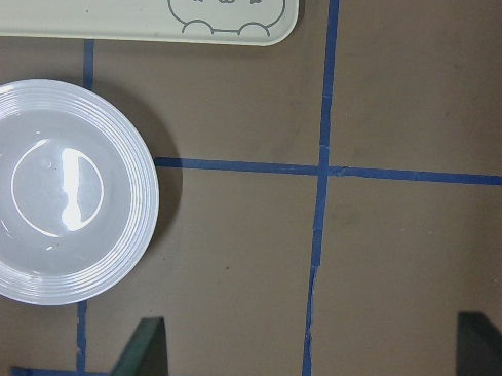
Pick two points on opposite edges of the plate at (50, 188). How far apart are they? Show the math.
True size: about 22.3 cm
Opposite edges: (50, 80), (50, 304)
Apparent size = 304 - 80 = 224 px
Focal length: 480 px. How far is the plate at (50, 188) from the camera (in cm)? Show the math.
Depth = focal length * true size / apparent size = 480 * 22.3 / 224 = 47.8 cm
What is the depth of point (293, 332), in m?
0.516
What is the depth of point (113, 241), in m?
0.485
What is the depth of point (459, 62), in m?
0.486
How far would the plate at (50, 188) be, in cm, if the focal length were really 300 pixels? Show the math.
Depth = focal length * true size / apparent size = 300 * 22.3 / 224 = 29.9 cm
